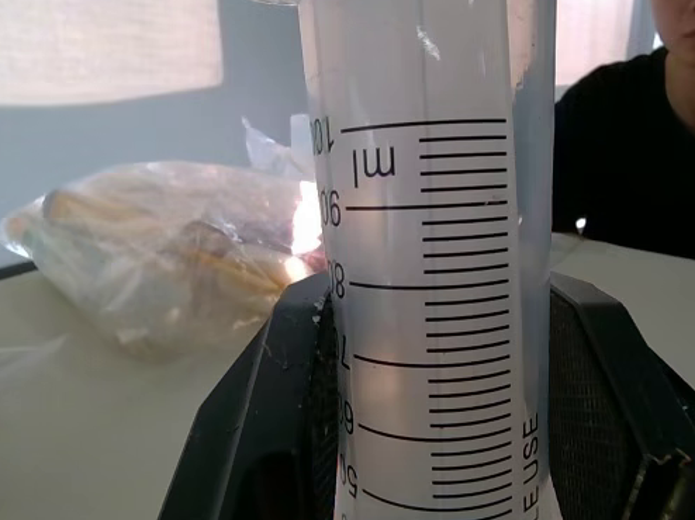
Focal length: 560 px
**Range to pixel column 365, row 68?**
About 7.3 cm

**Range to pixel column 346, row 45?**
About 7.4 cm

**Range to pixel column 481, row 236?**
About 7.3 cm

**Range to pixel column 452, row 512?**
About 8.3 cm

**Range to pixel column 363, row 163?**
About 7.5 cm

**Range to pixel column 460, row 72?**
About 6.9 cm

